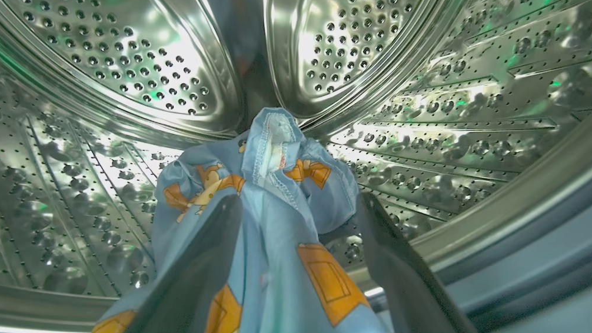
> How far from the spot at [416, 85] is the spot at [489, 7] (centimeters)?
9.6 cm
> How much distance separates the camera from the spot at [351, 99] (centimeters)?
35.9 cm
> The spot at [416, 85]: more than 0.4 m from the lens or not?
No
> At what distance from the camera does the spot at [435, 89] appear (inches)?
11.5 in
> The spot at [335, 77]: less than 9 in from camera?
No
